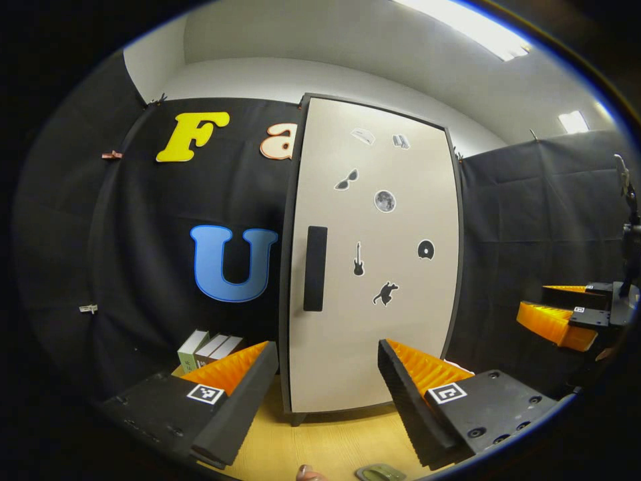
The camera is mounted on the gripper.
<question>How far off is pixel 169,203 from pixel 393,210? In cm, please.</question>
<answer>Around 77.3 centimetres, point to point.</answer>
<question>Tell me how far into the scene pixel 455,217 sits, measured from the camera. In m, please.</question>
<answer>0.424 metres.</answer>
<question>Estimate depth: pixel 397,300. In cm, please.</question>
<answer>I'd estimate 39.8 centimetres.</answer>
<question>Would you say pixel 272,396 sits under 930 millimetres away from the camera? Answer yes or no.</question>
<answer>yes</answer>
